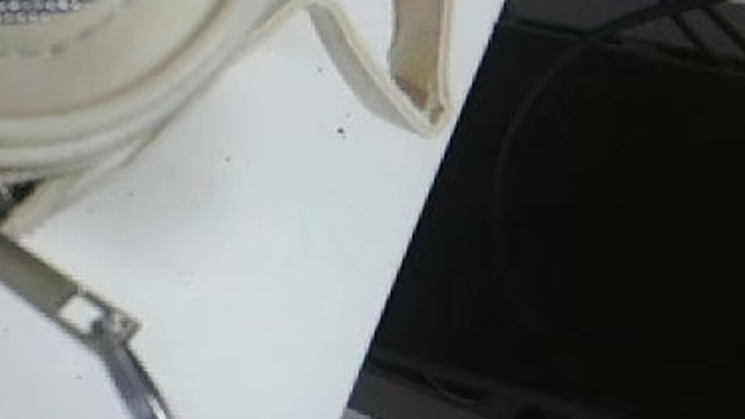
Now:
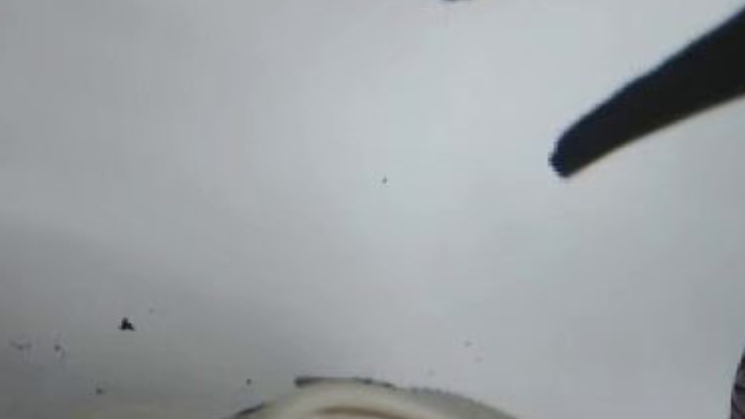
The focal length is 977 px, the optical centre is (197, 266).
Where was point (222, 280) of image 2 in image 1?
out of view
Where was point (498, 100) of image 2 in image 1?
out of view
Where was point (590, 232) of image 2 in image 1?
out of view
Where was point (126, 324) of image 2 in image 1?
out of view
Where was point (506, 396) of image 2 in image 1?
out of view
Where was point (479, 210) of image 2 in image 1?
out of view
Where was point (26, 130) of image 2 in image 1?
out of view
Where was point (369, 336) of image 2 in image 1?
out of view
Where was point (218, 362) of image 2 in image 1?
out of view
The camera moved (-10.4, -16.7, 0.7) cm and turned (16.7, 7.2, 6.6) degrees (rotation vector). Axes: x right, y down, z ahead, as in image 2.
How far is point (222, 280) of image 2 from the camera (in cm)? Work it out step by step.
In image 1: out of view, so can't triangulate
Estimated depth ≈ 27.7 cm
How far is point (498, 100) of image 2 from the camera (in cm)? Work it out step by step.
In image 1: out of view, so can't triangulate
Estimated depth ≈ 31.1 cm
